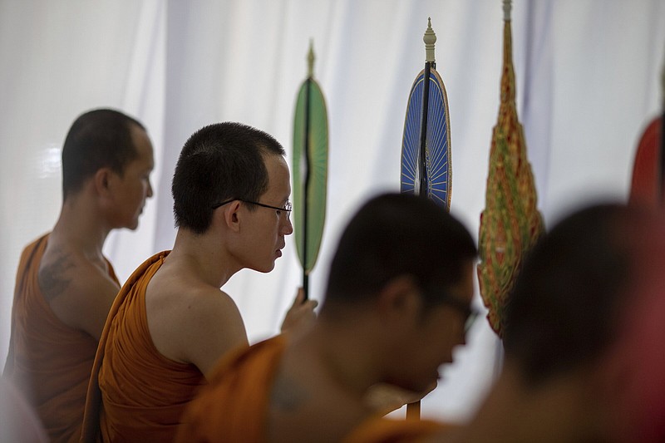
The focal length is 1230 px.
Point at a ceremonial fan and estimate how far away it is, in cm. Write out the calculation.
Location: (427, 141)
Edges: (417, 417), (431, 22)
Apparent size = √((431 − 417)² + (417 − 22)²) = 395 px
Real size ≈ 70.6 cm
Depth = focal length × real size / apparent size = 1230 × 70.6 / 395 = 219.8 cm
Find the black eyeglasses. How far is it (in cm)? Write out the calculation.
Location: (277, 209)
Edges: (214, 204), (291, 209)
Apparent size = √((291 − 214)² + (209 − 204)²) = 77 px
Real size ≈ 13.1 cm
Depth = focal length × real size / apparent size = 1230 × 13.1 / 77 = 209.3 cm
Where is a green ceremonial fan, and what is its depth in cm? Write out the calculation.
Location: (309, 169)
Edges: (307, 297), (312, 45)
Apparent size = √((312 − 307)² + (297 − 45)²) = 252 px
Real size ≈ 57.1 cm
Depth = focal length × real size / apparent size = 1230 × 57.1 / 252 = 278.7 cm
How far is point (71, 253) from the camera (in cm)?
249.9
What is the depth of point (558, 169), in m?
2.17
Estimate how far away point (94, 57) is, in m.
3.21
